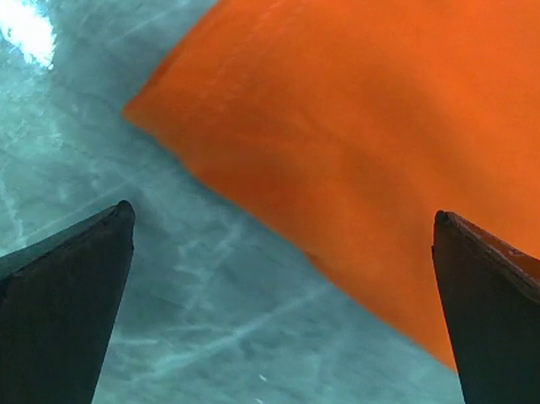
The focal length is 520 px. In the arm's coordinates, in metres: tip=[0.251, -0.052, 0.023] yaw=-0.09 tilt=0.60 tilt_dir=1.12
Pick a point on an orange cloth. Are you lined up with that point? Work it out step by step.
Orange cloth: at (483, 31)
Going straight down, the gripper lands at: (272, 199)
Gap right in the image ≈ 0.064 m
Gap up in the image ≈ 0.051 m
Image right, in the arm's axes = (cos(yaw), sin(yaw)) = (cos(-0.09), sin(-0.09)) = (0.996, -0.090)
Image up, in the arm's axes = (-sin(yaw), cos(yaw)) = (0.090, 0.996)
Move = gap right × image right + gap up × image up = 0.064 × (0.996, -0.090) + 0.051 × (0.090, 0.996) = (0.068, 0.045) m
Target = tip + move = (0.251, -0.052) + (0.068, 0.045) = (0.319, -0.007) m
Length of the move = √(0.068² + 0.045²) = 0.082 m
Lined up (within 0.02 m)? 0.082 ≥ 0.02, so no
